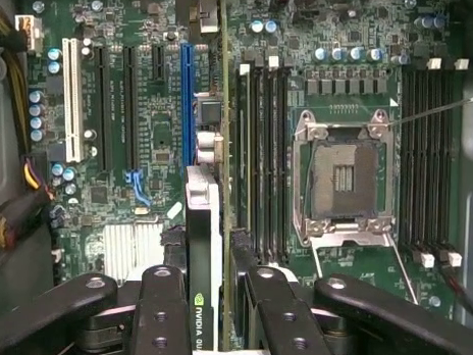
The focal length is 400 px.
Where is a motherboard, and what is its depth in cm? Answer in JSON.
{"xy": [336, 60], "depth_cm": 29.4}
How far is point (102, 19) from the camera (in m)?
0.288
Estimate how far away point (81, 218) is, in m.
0.296
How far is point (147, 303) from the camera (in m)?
0.089
